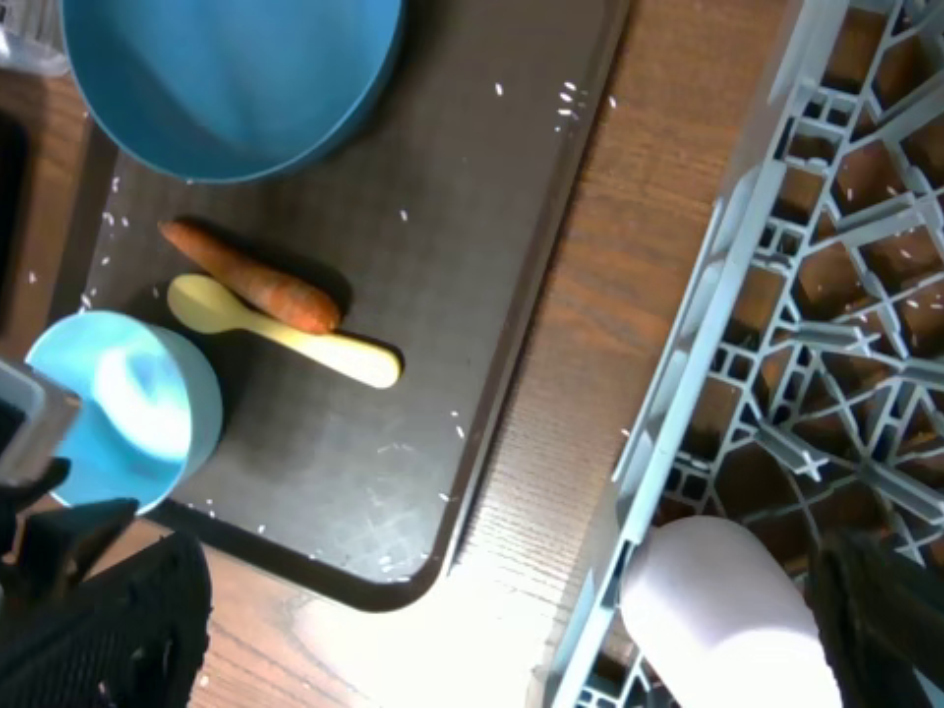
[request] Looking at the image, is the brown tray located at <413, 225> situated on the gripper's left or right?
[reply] left
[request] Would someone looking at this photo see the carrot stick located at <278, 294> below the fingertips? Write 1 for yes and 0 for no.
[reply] 0
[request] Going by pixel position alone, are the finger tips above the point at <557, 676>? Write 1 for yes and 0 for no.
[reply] 1
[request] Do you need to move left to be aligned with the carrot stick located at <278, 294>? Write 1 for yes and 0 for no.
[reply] 1
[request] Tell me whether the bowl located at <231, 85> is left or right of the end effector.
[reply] left
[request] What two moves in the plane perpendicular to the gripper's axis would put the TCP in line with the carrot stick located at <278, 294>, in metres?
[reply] left: 0.124 m and down: 0.048 m
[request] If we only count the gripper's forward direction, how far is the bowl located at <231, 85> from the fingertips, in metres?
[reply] 0.338 m
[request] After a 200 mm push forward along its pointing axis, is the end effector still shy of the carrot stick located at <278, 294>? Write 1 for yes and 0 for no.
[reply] 1
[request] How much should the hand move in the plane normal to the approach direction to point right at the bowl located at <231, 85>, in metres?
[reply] left: 0.161 m and up: 0.058 m
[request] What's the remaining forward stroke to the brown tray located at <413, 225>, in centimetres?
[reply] 29.1 cm
